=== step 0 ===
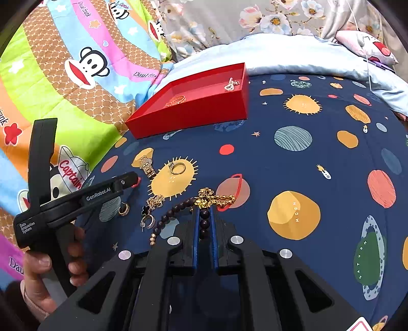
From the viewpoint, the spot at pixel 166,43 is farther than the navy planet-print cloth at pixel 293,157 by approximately 63.8 cm.
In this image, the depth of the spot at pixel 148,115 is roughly 26.2 cm.
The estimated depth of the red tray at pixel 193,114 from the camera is 24.1 cm.
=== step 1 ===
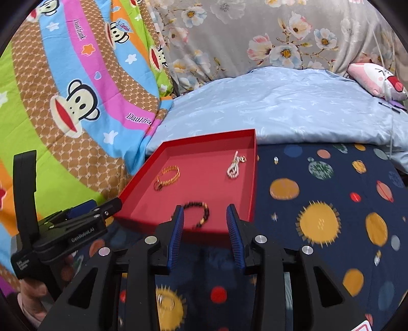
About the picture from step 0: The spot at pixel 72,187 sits 27.8 cm from the camera.
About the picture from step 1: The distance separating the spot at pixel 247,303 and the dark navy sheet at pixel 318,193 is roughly 18.9 cm.
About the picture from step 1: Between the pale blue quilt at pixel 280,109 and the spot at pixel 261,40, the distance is 69.8 cm.
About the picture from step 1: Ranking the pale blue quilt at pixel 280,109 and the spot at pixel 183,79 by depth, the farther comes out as the spot at pixel 183,79.
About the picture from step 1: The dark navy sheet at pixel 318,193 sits 20.0 cm from the camera.
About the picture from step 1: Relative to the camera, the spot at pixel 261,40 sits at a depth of 67.9 cm.
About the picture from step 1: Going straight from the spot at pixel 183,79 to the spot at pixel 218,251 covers 114.5 cm.
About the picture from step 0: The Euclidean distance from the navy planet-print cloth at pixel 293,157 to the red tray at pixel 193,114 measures 16.3 cm.
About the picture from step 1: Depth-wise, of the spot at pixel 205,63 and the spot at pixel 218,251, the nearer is the spot at pixel 218,251.
